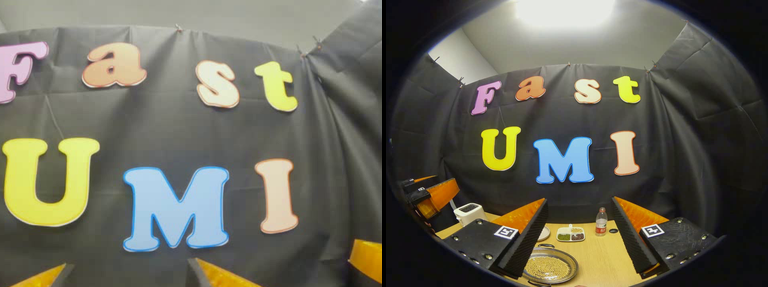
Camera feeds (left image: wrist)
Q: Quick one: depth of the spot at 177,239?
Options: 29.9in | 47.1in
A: 29.9in
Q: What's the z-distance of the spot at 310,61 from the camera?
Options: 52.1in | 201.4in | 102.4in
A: 52.1in
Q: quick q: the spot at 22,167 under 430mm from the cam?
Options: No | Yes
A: No
